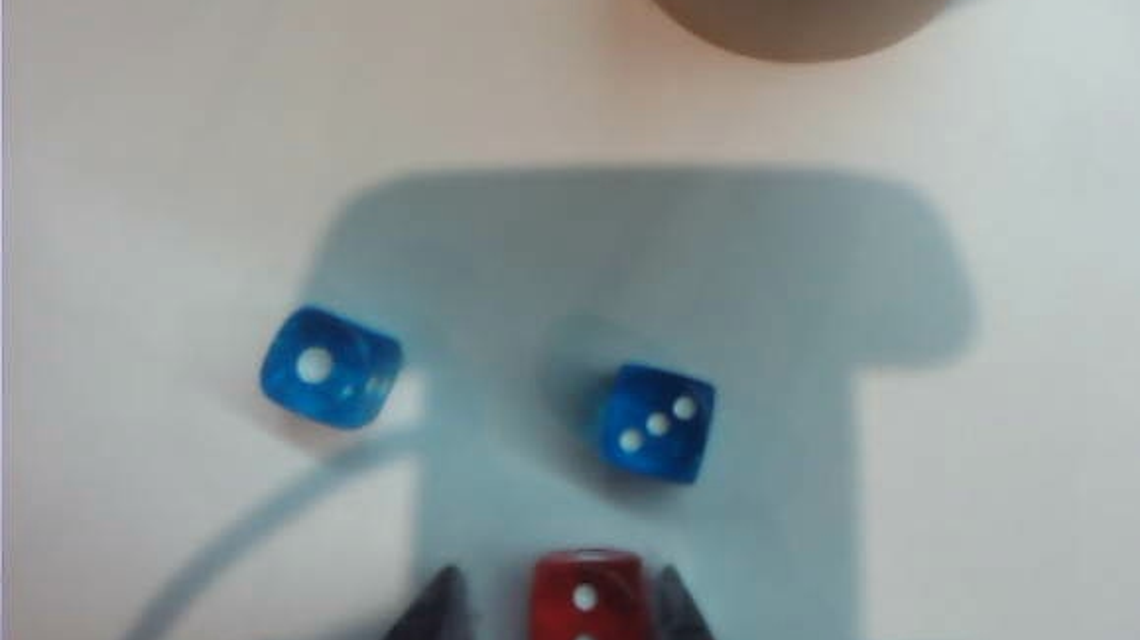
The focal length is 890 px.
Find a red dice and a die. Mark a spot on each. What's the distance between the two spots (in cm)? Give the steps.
Red dice: at (587, 599), depth ≈ 10.0 cm
Die: at (329, 369), depth ≈ 10.2 cm
Difference in the image plane ≈ 3.9 cm
Depth difference = 10.2 − 10.0 = 0.2 cm
Total distance = √(difference in the image plane² + depth difference²) = √(3.9² + 0.2²) = 3.9 cm
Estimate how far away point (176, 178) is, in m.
0.119
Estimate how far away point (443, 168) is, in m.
0.119
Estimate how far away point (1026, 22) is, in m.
0.121
